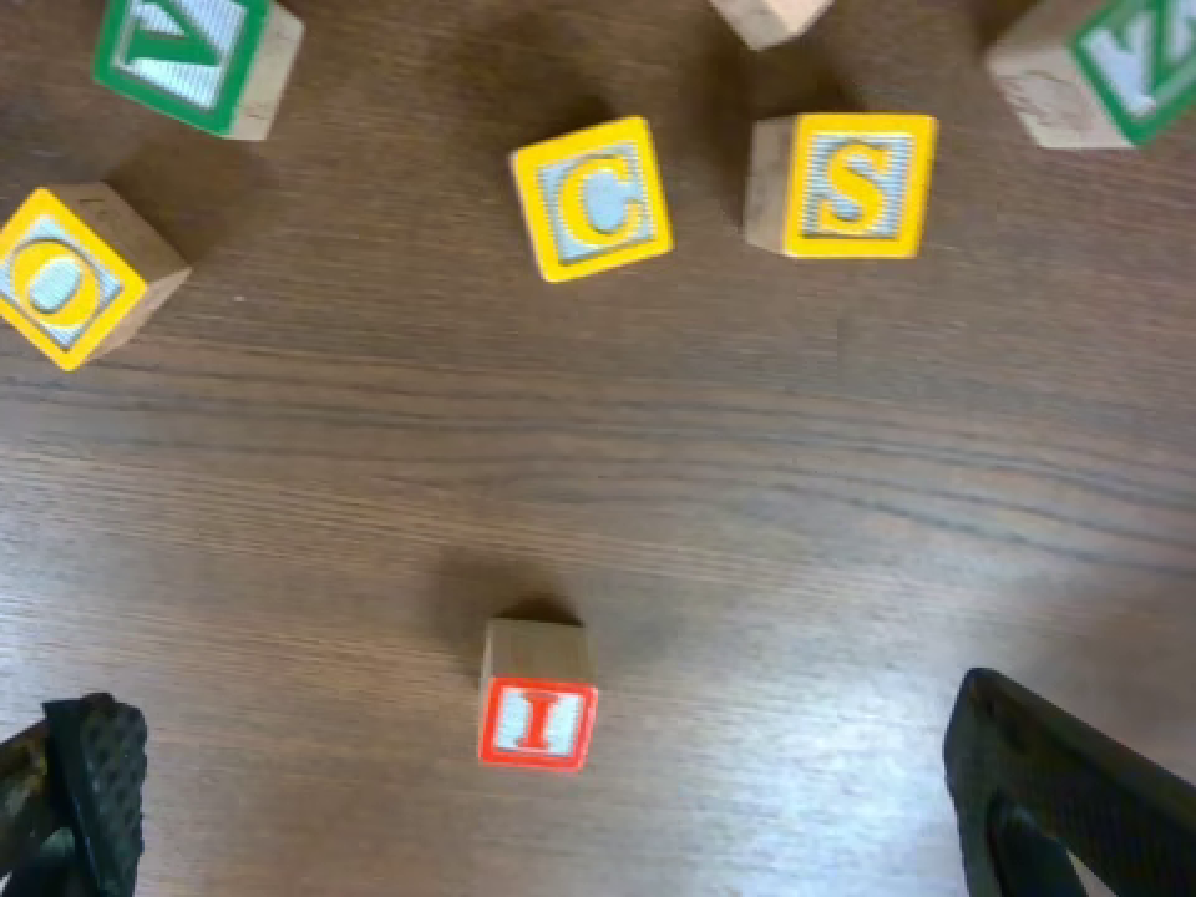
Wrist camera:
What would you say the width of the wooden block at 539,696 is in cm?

Around 3.2 centimetres, I'd say.

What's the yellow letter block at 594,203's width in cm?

The yellow letter block at 594,203: about 3.1 centimetres.

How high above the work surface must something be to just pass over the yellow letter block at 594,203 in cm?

Its top is 3.0 centimetres up.

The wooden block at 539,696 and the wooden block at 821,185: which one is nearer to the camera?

The wooden block at 821,185.

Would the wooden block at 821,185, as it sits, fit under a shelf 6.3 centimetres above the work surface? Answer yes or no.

yes

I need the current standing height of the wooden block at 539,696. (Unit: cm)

It's 3.3 centimetres tall.

